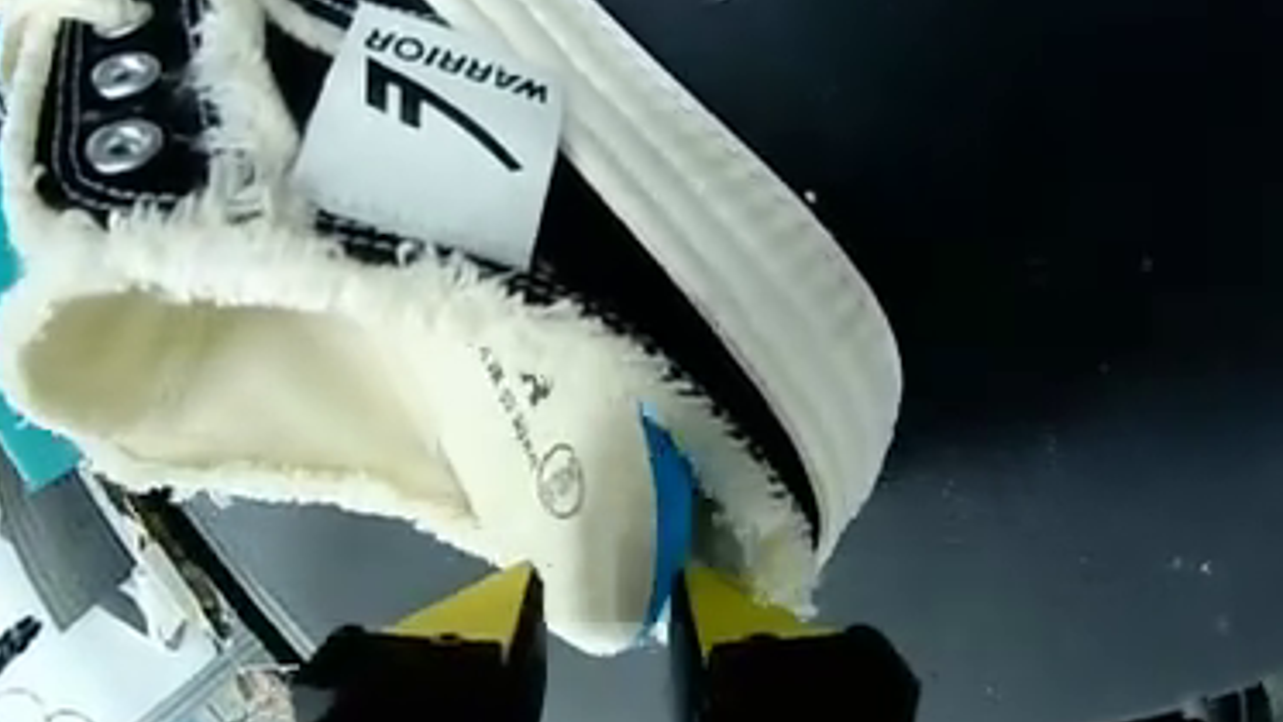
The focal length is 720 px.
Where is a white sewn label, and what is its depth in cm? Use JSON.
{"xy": [435, 132], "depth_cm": 9.8}
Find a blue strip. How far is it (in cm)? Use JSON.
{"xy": [672, 476], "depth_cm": 10.1}
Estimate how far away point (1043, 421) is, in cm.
11.4
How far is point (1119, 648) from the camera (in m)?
0.119
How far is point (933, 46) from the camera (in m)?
0.099
